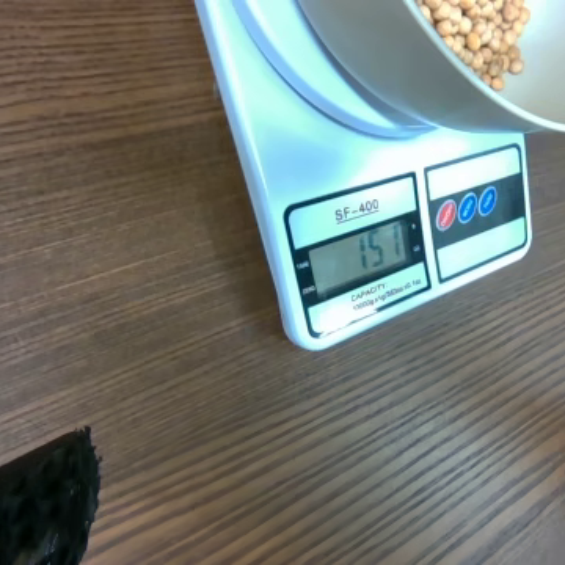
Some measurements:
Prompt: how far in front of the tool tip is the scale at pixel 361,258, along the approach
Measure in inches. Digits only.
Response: 5.0

